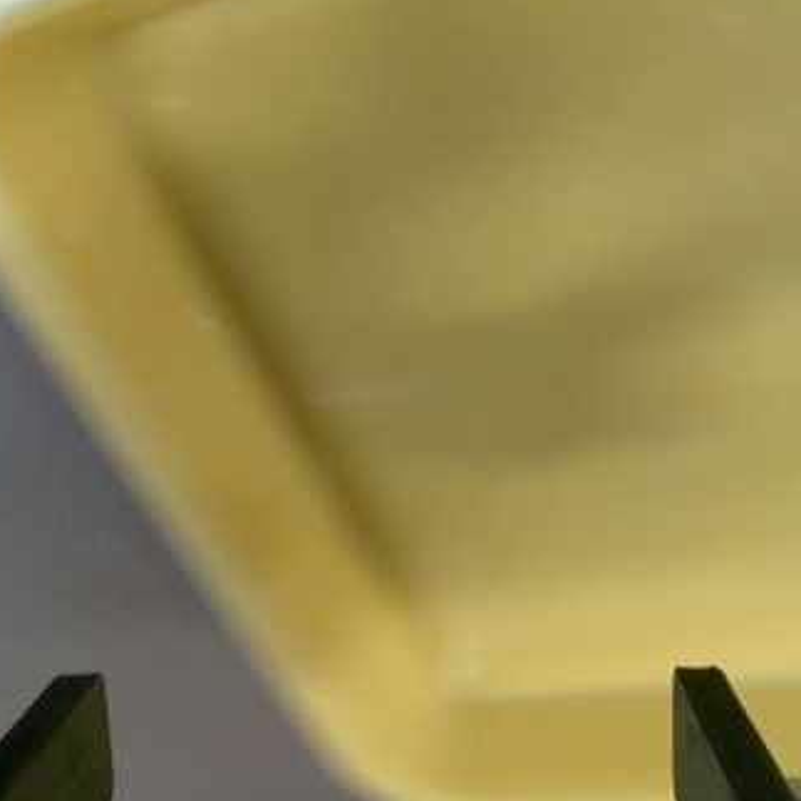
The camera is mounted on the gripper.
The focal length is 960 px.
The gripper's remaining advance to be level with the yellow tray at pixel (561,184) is 4 centimetres.
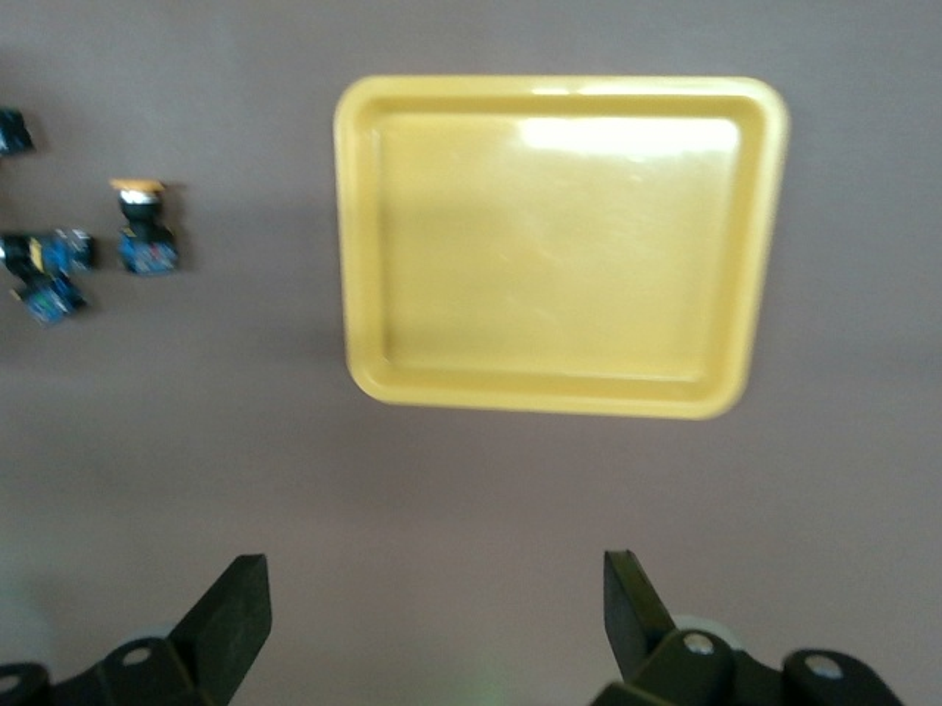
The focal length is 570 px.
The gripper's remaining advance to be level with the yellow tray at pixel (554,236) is 32 centimetres.
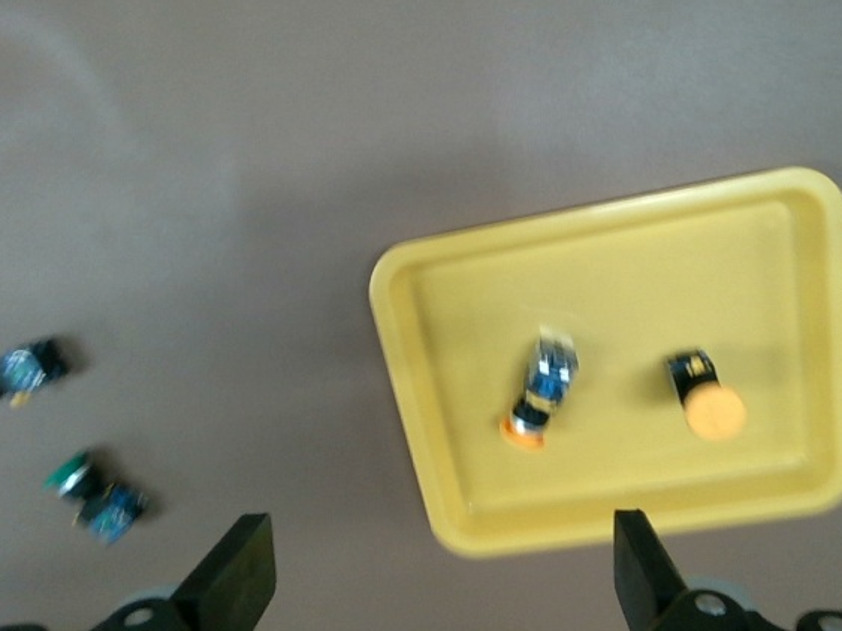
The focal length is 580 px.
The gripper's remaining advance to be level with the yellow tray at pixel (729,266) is 27 centimetres.
